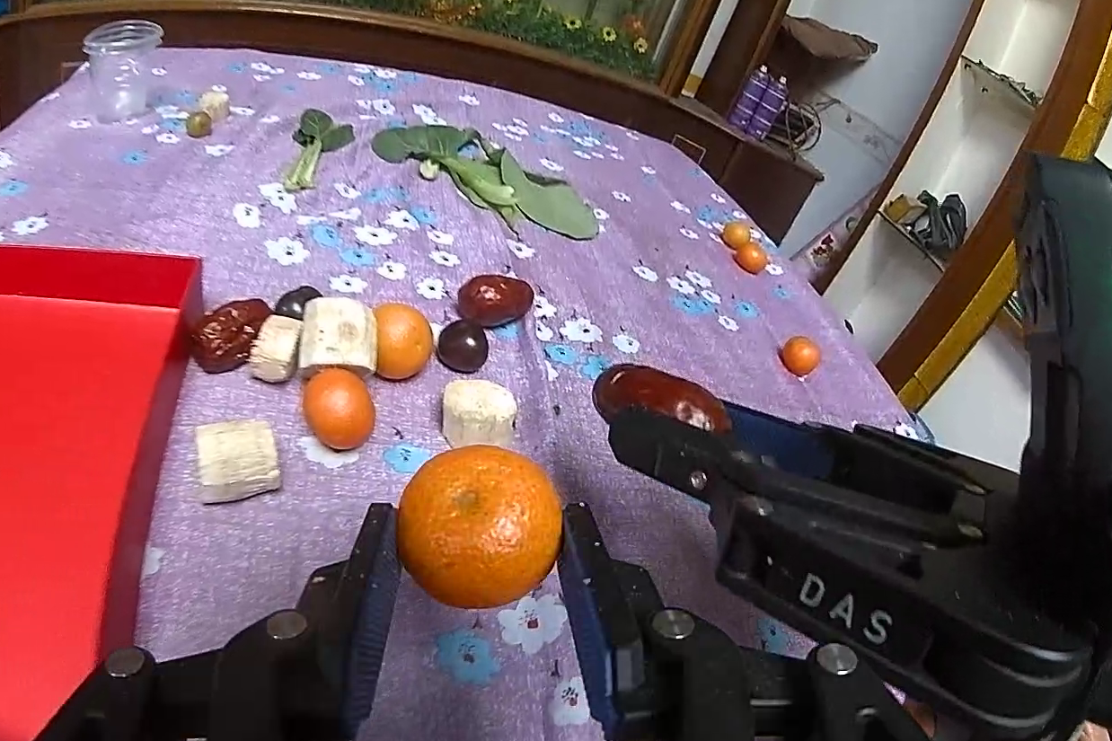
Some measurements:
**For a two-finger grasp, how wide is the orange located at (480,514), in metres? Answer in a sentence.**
I'd estimate 0.034 meters.

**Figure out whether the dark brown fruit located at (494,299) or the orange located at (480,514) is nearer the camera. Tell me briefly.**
The orange, I think.

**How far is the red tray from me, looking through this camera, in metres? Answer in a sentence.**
The red tray sits about 0.166 meters away.

